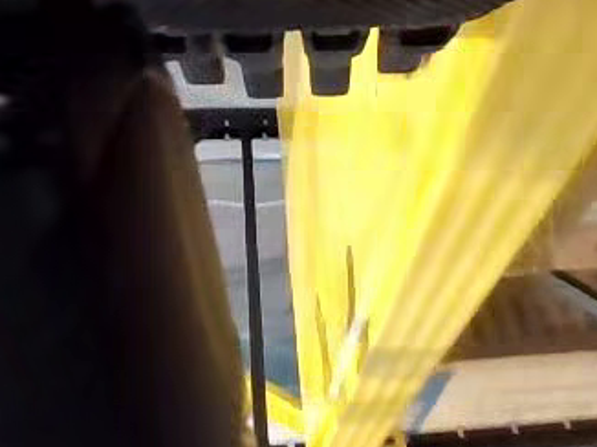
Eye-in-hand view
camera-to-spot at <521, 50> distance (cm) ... 13.3
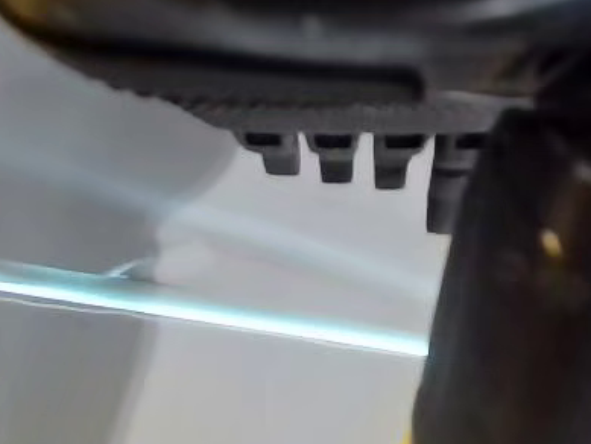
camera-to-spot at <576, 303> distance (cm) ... 4.5
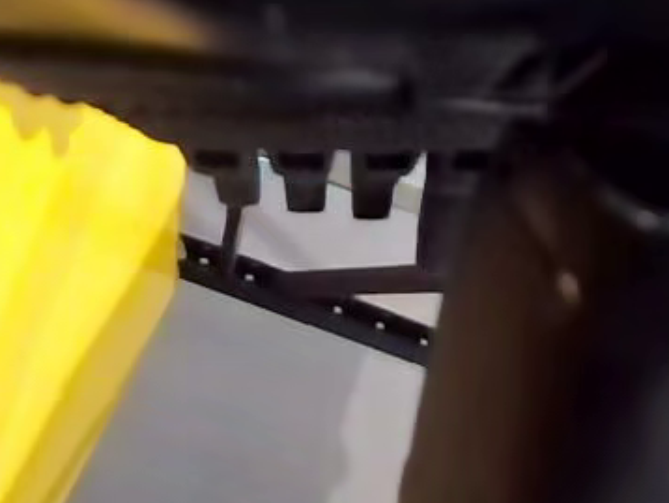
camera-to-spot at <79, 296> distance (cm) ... 35.5
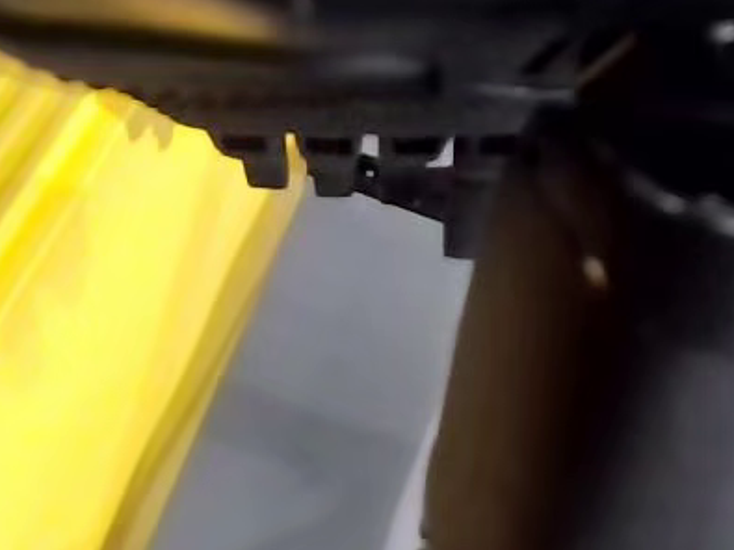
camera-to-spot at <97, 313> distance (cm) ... 23.7
